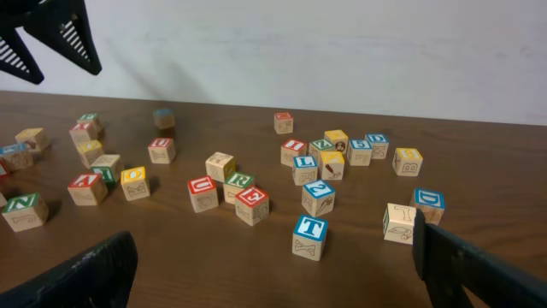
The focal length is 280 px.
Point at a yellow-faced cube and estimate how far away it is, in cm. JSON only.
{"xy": [407, 157], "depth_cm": 39.6}
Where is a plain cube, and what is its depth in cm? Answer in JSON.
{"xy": [399, 214], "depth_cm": 29.9}
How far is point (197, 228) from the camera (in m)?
0.326
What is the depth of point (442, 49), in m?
0.511
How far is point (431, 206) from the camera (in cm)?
30.9
